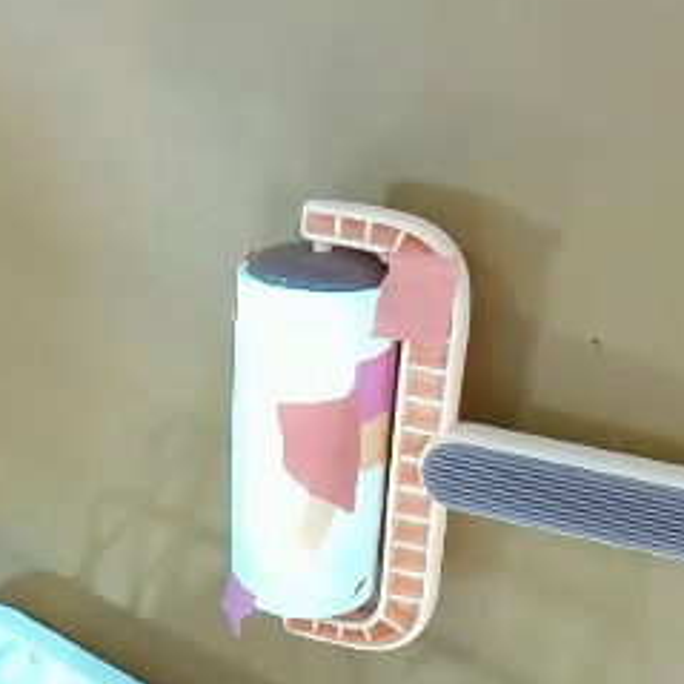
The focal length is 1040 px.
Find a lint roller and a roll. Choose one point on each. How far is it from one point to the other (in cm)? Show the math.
Lint roller: at (356, 462), depth ≈ 28.4 cm
Roll: at (313, 364), depth ≈ 26.5 cm
Offset in the image plane ≈ 2.7 cm
Depth offset = 28.4 - 26.5 = 1.9 cm
Total distance = sqrt(offset in the image plane^2 + depth offset^2) = sqrt(2.7^2 + 1.9^2) = 3.3 cm
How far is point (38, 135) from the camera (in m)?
0.34
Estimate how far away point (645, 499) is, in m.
0.27
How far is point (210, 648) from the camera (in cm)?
40.6
